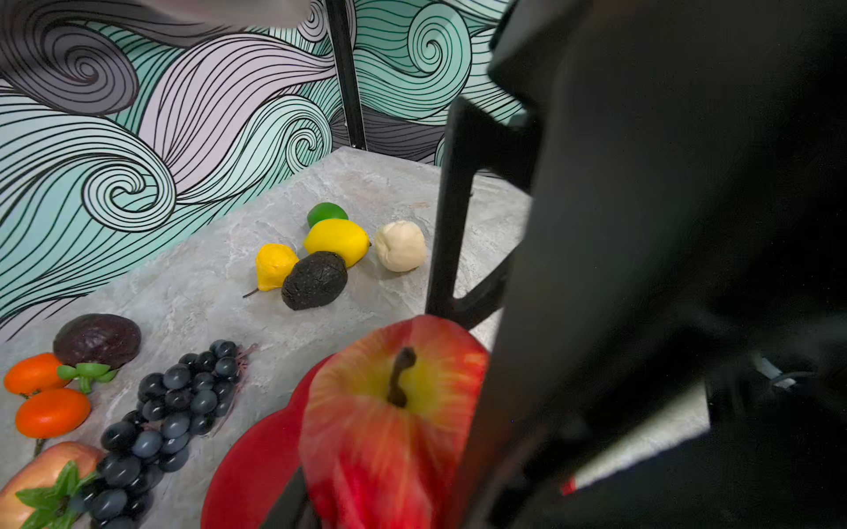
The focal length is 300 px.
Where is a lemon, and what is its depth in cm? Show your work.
Location: (336, 236)
Opposite edges: (310, 230), (367, 250)
Apparent span = √((367 - 310)² + (250 - 230)²) = 60 px
Physical span ≈ 7.8 cm
Depth = focal length · physical span / apparent span = 300 · 7.8 / 60 = 39.0 cm
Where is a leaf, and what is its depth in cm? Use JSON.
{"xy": [66, 371], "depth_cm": 28.8}
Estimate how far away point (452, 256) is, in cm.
10.6
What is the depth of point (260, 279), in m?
0.39
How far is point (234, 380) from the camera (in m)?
0.28
